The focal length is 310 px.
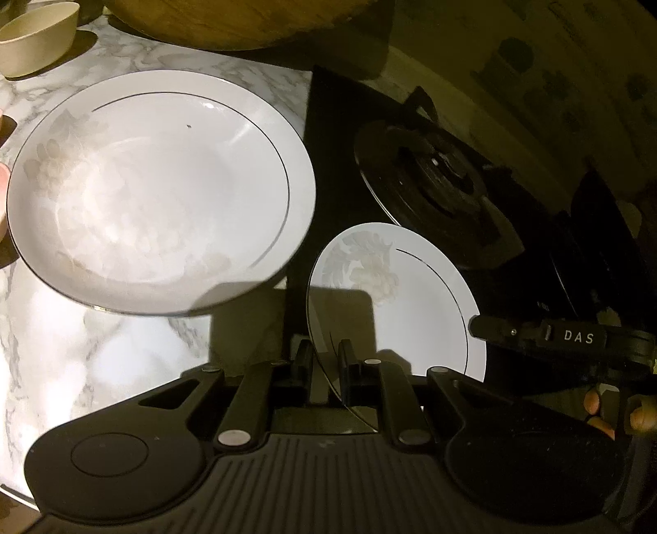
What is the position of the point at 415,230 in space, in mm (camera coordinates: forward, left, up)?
(262, -81, 37)

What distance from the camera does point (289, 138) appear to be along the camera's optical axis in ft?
0.682

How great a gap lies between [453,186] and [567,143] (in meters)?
0.536

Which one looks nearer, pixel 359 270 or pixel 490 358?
pixel 359 270

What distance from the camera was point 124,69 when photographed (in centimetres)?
21.0

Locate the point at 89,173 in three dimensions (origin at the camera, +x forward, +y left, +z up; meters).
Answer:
(0.145, 0.150, 0.063)

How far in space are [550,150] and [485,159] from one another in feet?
0.860

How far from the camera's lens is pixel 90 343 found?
12.3 centimetres

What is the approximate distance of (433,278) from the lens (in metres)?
0.225

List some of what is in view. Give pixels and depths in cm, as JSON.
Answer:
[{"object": "small plate", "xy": [403, 296], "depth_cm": 21.3}, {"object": "burner", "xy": [435, 180], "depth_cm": 26.4}, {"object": "big plate", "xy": [160, 192], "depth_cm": 17.2}]

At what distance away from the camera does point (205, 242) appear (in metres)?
0.177

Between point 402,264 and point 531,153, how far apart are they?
585 mm

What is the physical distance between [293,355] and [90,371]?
0.116 metres

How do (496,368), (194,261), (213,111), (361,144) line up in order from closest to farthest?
1. (194,261)
2. (213,111)
3. (496,368)
4. (361,144)

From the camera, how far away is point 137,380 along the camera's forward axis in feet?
0.422

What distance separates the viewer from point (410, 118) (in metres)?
0.320

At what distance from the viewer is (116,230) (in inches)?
5.89

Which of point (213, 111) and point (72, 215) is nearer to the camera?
point (72, 215)
